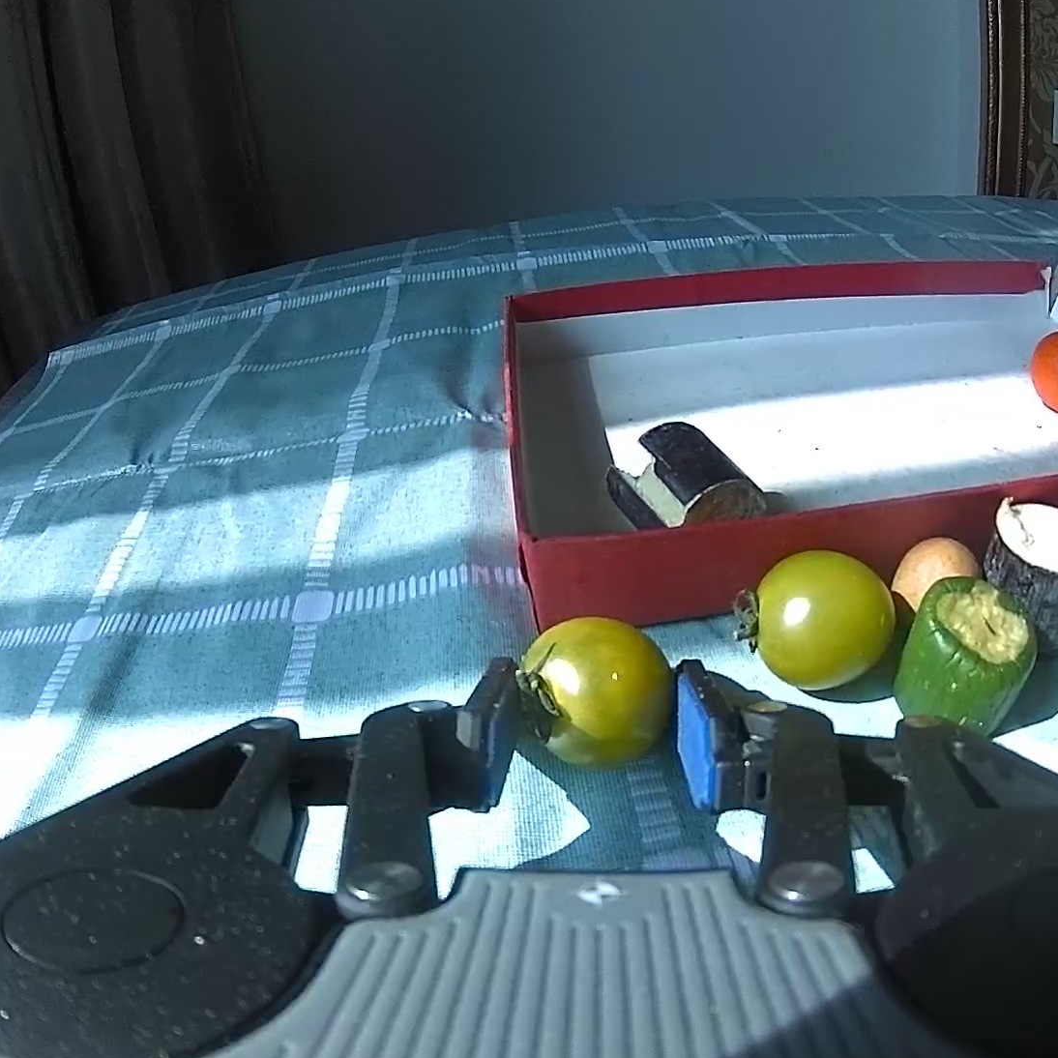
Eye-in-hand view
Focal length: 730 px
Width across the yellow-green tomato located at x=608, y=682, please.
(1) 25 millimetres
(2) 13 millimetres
(1) 25 millimetres
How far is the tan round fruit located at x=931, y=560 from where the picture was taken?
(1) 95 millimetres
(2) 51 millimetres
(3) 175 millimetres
(3) 175 millimetres
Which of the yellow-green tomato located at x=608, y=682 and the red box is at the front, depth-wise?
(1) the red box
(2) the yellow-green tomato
(2) the yellow-green tomato
